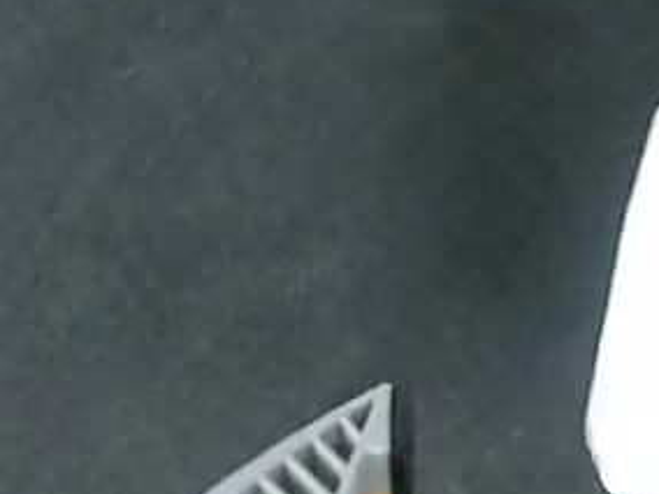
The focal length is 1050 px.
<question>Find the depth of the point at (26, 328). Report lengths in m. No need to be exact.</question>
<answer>0.16 metres</answer>
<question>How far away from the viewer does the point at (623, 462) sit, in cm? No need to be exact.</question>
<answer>11 centimetres</answer>
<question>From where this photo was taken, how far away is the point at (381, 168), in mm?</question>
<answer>143 millimetres</answer>
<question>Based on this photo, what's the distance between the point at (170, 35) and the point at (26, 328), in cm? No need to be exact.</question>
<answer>5 centimetres</answer>
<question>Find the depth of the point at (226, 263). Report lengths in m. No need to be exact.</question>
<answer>0.15 metres</answer>
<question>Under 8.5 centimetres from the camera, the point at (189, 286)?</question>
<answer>no</answer>
